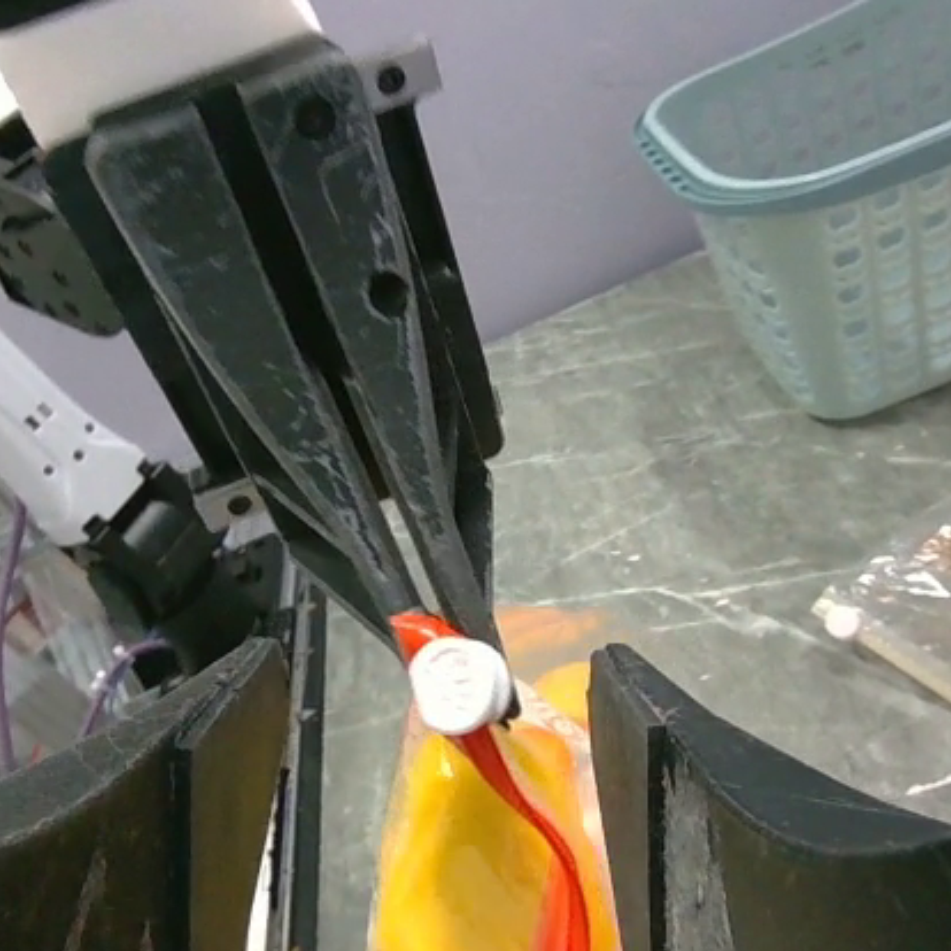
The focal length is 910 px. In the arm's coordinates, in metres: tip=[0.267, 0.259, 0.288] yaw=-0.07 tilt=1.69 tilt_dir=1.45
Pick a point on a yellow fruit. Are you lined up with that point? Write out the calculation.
Yellow fruit: at (462, 890)
Spot straight below the gripper: (459, 655)
Gap right in the picture ≈ -0.025 m
Gap up in the picture ≈ -0.011 m
Picture right, in the arm's axes = (cos(yaw), sin(yaw)) = (cos(-0.07), sin(-0.07)) = (0.998, -0.070)
Picture up, in the arm's axes = (-sin(yaw), cos(yaw)) = (0.070, 0.998)
Move = gap right × picture right + gap up × picture up = -0.025 × (0.998, -0.070) + (-0.011) × (0.070, 0.998) = (-0.026, -0.009) m
Target = tip + move = (0.267, 0.259) + (-0.026, -0.009) = (0.241, 0.250) m
Length of the move = √((-0.026)² + (-0.009)²) = 0.028 m
Lined up (within 0.02 m)? 0.028 ≥ 0.02, so no
